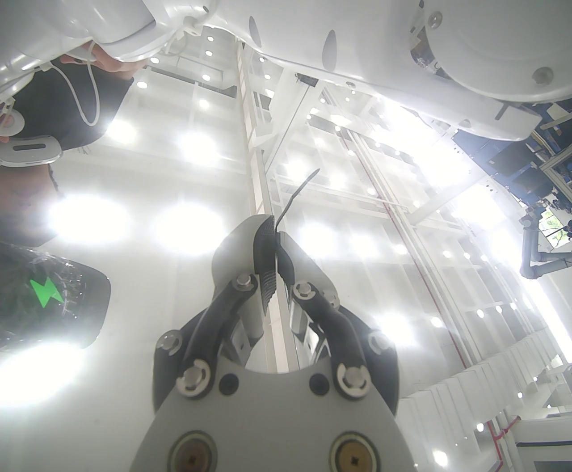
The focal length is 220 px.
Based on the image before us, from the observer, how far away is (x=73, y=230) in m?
2.354

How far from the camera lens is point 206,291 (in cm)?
288.7

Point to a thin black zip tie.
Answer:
(306, 180)
